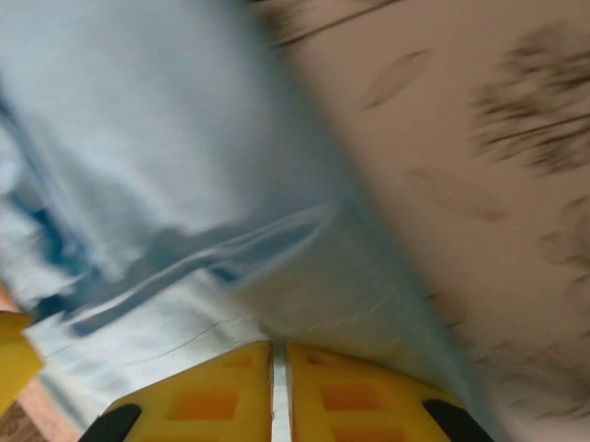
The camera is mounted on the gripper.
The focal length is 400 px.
How big is the gap between the gripper tips and the blue cloth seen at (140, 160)? Tell me briefly.
Answer: 5.7 cm from the fingertips.
